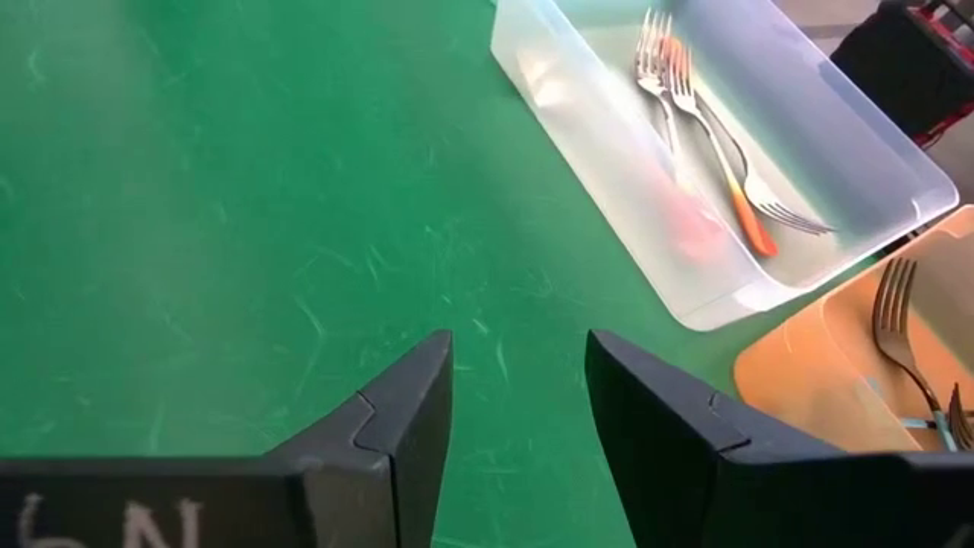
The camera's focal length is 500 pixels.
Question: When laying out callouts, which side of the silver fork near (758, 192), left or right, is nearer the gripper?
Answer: left

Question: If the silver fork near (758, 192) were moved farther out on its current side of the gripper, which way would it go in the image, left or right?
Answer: right

